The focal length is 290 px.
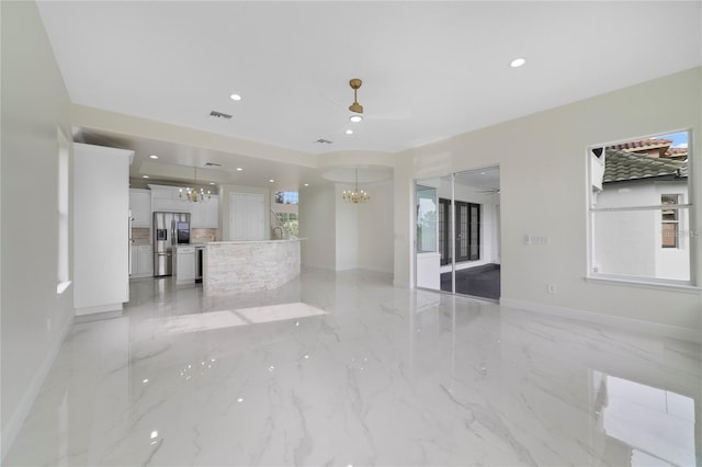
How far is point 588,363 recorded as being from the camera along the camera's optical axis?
2803 mm

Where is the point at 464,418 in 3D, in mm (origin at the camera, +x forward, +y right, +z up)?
(1979, 772, -1258)

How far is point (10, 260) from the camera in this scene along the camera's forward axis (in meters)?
1.83

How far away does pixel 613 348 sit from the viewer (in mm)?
3146

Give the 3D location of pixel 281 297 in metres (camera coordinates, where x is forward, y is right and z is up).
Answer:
(5.68, -1.36, -1.25)

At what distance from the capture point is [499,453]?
65.5 inches

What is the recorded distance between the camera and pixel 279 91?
3.76 metres

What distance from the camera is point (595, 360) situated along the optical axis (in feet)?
9.42

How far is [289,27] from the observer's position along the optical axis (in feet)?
8.53

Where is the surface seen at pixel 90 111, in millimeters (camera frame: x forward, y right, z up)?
(4184, -3748, 1760)

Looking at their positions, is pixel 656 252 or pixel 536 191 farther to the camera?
pixel 536 191

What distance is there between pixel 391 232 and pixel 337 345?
5978 mm

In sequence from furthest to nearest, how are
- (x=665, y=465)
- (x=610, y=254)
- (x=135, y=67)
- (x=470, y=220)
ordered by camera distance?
1. (x=470, y=220)
2. (x=610, y=254)
3. (x=135, y=67)
4. (x=665, y=465)

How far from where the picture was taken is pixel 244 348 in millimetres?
3172

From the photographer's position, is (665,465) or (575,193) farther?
(575,193)

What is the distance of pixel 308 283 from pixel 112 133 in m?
4.68

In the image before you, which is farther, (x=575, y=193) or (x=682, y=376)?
(x=575, y=193)

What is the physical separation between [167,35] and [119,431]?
3225mm

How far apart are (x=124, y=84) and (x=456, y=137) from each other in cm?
517

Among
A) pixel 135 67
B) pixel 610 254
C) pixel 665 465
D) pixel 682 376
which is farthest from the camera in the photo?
pixel 610 254

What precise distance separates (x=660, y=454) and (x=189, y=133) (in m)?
6.40

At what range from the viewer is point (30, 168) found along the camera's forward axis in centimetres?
219

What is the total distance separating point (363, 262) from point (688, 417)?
26.1ft
